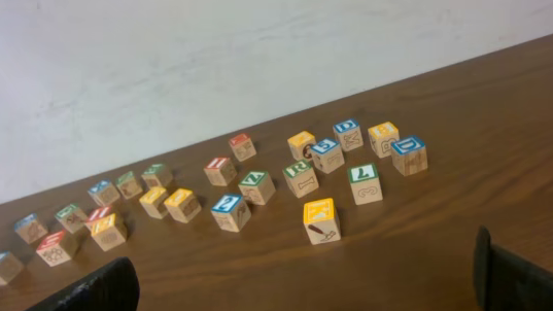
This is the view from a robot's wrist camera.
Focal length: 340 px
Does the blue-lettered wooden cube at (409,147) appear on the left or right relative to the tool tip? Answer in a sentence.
The side of the gripper that the blue-lettered wooden cube at (409,147) is on is the right.

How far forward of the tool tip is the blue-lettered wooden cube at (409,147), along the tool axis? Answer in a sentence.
Looking down the gripper's axis, the fingertips are behind the blue-lettered wooden cube at (409,147) by 273 millimetres.

